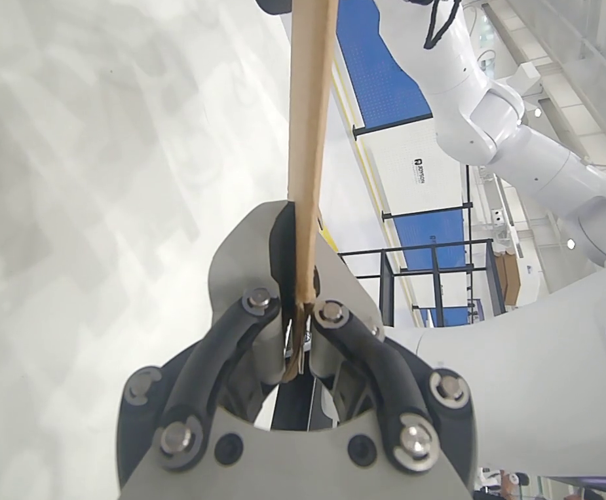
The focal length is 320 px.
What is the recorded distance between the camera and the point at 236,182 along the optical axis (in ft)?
1.22

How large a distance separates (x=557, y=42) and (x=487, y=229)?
3298 mm

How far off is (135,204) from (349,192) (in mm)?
3006

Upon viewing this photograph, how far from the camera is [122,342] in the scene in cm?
22.2

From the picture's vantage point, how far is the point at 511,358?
1.372 ft

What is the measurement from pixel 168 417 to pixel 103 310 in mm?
182

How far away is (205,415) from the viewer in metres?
0.06

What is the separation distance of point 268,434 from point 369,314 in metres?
0.04

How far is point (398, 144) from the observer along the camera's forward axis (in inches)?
137.10

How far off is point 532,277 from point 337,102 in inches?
90.04

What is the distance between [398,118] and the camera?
3161 mm

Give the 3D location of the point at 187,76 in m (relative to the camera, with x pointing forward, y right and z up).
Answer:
(0.300, -0.116, 0.175)

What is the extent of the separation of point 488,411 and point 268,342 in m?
0.46

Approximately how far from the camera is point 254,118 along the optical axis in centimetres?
42.1

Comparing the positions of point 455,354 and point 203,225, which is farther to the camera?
point 455,354

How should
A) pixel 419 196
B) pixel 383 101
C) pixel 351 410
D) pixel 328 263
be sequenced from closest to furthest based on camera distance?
pixel 351 410 < pixel 328 263 < pixel 383 101 < pixel 419 196

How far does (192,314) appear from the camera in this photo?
0.29 metres

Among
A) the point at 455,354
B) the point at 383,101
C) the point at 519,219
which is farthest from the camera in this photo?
the point at 519,219

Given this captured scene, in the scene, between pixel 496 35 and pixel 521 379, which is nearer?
pixel 521 379

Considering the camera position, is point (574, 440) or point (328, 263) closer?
point (328, 263)

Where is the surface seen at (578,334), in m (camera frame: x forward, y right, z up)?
(0.372, 0.332, -0.103)

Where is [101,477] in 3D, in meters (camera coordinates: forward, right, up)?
(0.198, -0.129, -0.146)

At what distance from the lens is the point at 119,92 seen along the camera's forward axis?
22.8 cm
